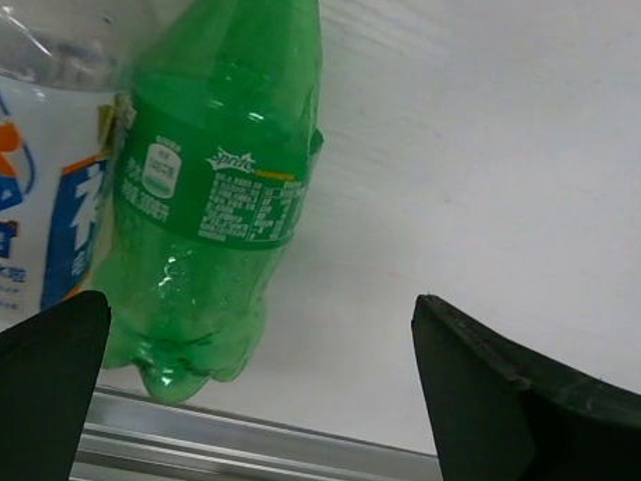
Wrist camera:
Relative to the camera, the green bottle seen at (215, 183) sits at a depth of 14.4 cm.
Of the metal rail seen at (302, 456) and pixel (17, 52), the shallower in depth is pixel (17, 52).
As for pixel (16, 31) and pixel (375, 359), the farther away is pixel (375, 359).
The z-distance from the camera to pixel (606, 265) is 25.4 cm.
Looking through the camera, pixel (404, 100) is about 20.5 cm away.
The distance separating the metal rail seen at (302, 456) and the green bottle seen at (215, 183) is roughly 19.1 cm.
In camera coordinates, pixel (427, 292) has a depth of 24.7 cm.
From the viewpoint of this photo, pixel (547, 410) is 7.6 cm away.
